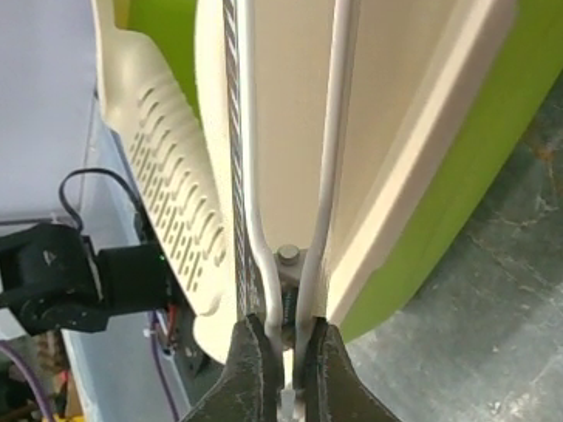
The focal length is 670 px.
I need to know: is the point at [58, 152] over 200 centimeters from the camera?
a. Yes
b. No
b. No
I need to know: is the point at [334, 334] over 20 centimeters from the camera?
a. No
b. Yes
a. No
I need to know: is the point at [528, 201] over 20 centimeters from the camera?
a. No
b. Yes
b. Yes
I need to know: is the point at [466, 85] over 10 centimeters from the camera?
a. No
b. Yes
b. Yes
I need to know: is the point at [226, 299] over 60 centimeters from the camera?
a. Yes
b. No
b. No
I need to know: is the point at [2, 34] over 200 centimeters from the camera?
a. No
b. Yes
a. No
